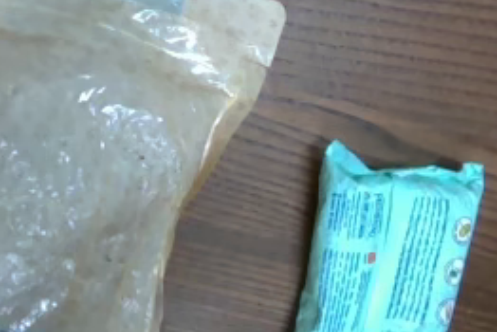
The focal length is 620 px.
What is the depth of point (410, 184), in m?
0.275
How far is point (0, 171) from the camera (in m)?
0.242
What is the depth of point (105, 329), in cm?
25.6
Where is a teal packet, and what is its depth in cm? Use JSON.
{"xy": [397, 213], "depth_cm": 27.5}
